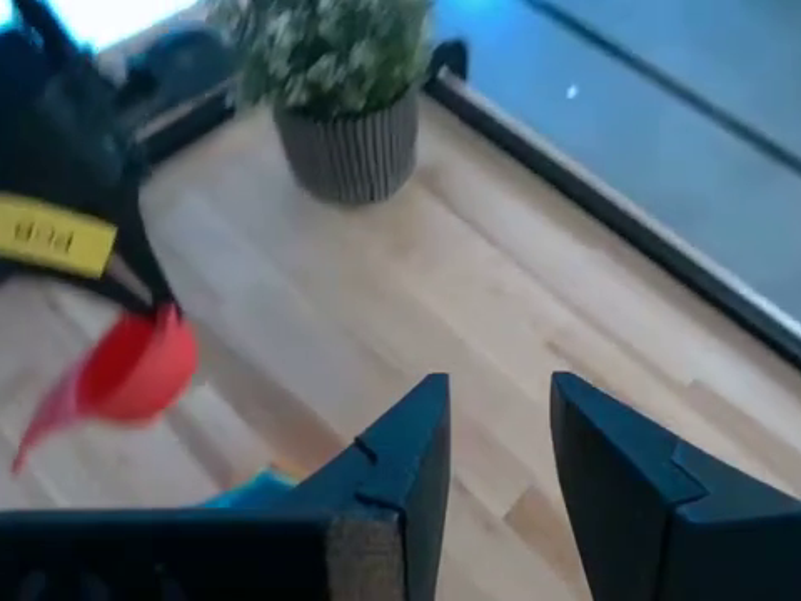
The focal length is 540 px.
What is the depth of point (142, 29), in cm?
62.0
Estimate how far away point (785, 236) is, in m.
1.622
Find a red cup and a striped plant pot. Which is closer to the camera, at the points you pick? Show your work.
Red cup: pixel (117, 389), depth ≈ 23.7 cm
Striped plant pot: pixel (351, 152), depth ≈ 46.1 cm
Compare the depths: 23.7 < 46.1
Closer: red cup
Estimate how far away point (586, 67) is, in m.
1.938
